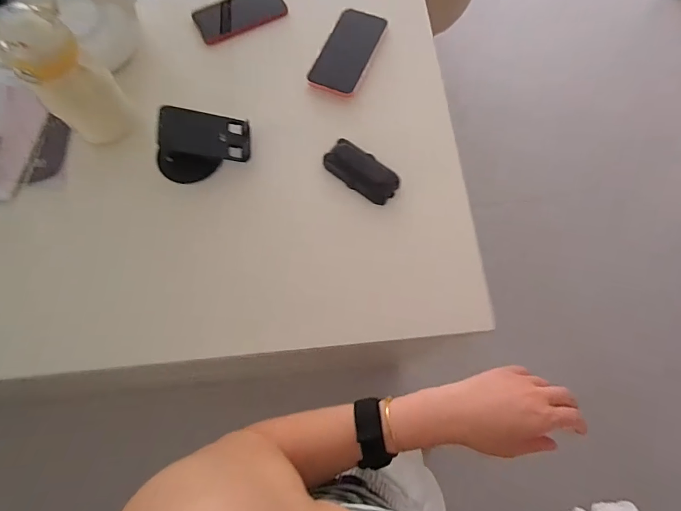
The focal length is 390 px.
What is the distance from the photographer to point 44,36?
439 mm

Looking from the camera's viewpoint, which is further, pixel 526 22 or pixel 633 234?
pixel 526 22

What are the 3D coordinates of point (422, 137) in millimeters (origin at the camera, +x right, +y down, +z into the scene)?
(144, -207, 692)

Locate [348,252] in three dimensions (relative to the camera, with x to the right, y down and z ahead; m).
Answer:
(0.014, -0.006, 0.718)

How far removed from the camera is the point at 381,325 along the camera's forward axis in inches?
29.72

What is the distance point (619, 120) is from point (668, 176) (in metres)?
0.356

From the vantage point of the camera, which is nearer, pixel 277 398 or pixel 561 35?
pixel 277 398

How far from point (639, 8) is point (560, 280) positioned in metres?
1.458

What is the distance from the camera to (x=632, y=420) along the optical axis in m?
2.025

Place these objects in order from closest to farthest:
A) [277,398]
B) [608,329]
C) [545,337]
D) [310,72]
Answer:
1. [310,72]
2. [277,398]
3. [608,329]
4. [545,337]

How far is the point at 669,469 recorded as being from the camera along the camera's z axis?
1.856 metres

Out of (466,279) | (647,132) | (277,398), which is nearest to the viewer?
(466,279)

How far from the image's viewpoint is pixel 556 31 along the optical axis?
7.128ft

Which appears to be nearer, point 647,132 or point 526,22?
point 647,132

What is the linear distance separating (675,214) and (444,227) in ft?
5.931

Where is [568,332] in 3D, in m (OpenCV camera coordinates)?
(1.340, 0.452, 2.314)

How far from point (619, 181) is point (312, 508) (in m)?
2.395

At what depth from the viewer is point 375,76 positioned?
61.9cm

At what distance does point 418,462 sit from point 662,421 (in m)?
2.126

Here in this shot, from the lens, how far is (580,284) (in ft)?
7.383

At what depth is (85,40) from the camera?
588 millimetres

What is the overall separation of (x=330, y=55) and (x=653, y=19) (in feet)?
7.446

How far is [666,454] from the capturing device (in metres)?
1.878
